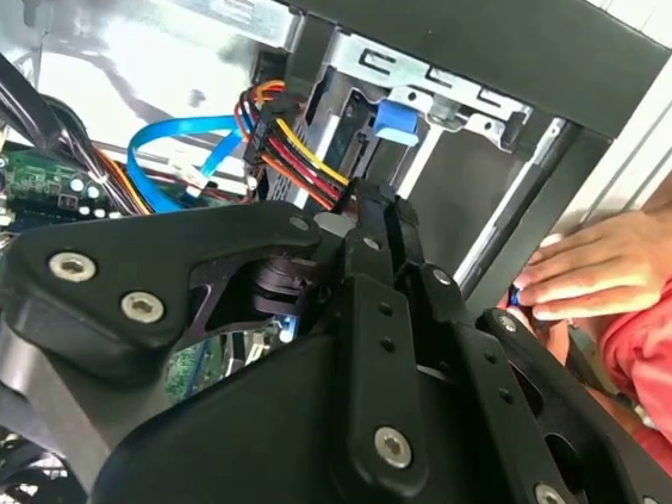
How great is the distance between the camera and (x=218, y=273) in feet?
0.303

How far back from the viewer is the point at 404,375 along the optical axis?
77 mm

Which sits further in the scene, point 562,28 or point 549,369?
point 562,28

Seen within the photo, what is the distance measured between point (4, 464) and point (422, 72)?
407 millimetres

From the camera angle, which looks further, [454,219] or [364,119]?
[454,219]

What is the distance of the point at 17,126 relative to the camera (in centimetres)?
18.3

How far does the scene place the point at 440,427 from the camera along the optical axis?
7.9 centimetres

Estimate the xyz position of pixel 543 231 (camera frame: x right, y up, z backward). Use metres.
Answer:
(0.091, 0.009, -0.204)

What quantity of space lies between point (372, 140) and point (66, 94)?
0.217 meters

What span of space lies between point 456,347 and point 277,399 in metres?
0.040

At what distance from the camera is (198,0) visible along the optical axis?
0.421 ft

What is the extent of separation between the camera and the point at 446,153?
0.277m

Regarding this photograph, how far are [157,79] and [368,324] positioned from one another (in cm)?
27.3

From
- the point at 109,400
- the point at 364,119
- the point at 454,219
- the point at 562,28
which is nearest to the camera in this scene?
the point at 109,400

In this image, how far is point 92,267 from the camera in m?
0.071

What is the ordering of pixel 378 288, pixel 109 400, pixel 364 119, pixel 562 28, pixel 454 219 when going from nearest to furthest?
pixel 109 400 < pixel 378 288 < pixel 562 28 < pixel 364 119 < pixel 454 219

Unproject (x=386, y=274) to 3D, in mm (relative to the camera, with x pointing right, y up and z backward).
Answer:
(12, -5, -110)

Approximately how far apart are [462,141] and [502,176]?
2.27 inches

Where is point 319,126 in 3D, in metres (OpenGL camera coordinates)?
(-0.006, 0.051, -0.191)

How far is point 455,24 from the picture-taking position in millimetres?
144

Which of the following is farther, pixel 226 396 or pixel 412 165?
pixel 412 165

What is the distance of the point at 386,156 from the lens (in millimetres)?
189

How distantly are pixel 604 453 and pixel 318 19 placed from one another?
130mm
